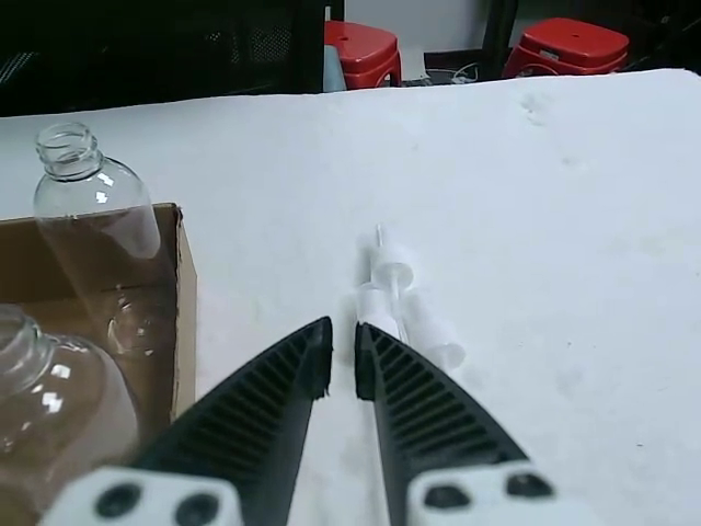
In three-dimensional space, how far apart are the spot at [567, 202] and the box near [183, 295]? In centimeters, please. 27.6
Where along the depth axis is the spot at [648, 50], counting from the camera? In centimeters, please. 216.5
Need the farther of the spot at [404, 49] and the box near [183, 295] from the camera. spot at [404, 49]
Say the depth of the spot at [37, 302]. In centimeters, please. 27.2
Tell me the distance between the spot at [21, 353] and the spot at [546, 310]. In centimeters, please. 25.2
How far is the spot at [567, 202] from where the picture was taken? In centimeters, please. 36.4
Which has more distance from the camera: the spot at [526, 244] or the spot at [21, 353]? spot at [526, 244]
